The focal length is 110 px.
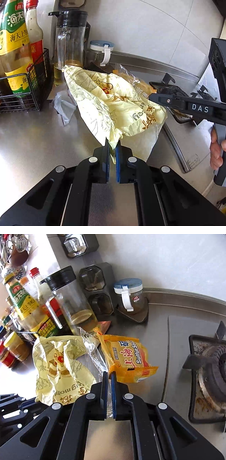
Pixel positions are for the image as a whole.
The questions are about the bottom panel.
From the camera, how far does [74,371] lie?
0.13 metres

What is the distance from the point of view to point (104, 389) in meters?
0.09

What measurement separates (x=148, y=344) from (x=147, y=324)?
7.0 cm

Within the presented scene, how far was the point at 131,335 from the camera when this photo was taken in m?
0.27

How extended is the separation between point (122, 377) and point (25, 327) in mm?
329

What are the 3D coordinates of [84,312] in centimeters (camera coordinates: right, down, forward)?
(-6.7, -8.3, 24.4)

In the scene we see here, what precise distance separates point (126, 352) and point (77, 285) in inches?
7.14

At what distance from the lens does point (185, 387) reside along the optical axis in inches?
5.90

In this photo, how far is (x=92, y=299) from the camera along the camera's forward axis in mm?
319

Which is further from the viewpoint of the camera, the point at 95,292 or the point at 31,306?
the point at 95,292

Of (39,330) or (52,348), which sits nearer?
(52,348)

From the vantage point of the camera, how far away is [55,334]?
28.2 cm

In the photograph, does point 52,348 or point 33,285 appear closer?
point 52,348

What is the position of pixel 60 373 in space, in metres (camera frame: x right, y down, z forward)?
(-0.070, 0.036, 0.133)

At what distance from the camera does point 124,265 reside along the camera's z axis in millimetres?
294

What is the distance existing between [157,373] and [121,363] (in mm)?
104

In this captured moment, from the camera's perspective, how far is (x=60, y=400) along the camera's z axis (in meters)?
0.11
